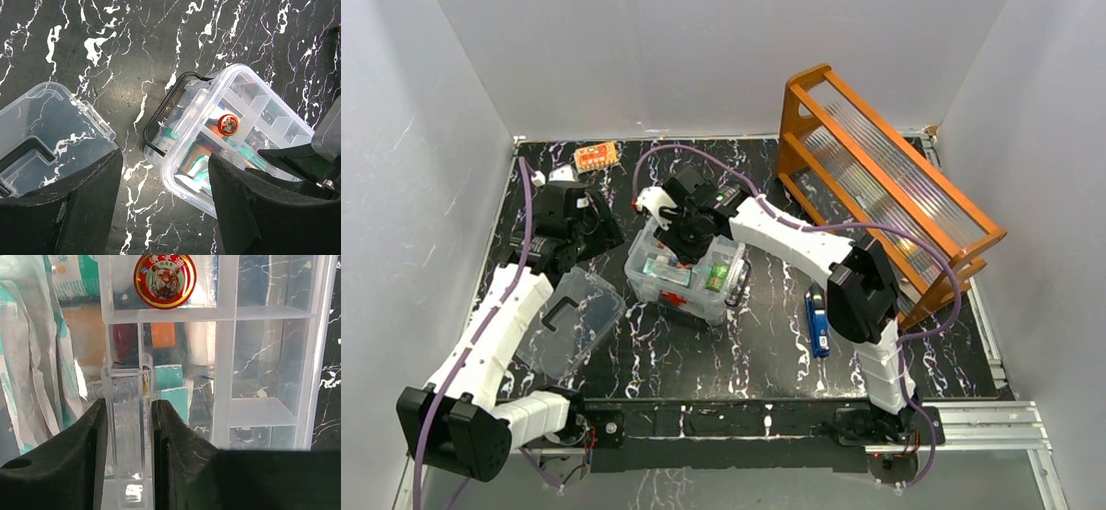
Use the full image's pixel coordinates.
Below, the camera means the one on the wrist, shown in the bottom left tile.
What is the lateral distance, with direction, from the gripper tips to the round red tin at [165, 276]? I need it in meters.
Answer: right 0.015 meters
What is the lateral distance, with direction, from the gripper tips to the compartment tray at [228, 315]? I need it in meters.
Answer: right 0.041 meters
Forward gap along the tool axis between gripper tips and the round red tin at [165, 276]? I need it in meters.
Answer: 0.027 meters
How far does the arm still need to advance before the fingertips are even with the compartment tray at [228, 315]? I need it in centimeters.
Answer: 1.7 centimeters
